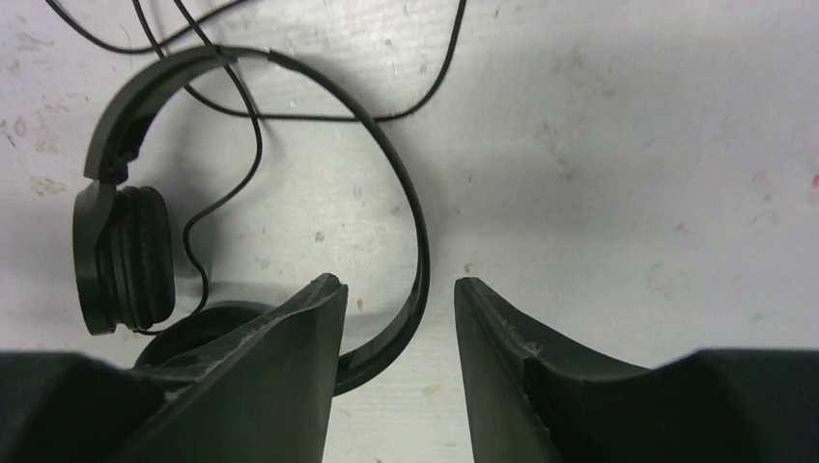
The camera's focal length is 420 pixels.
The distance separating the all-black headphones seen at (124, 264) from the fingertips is 0.12m.
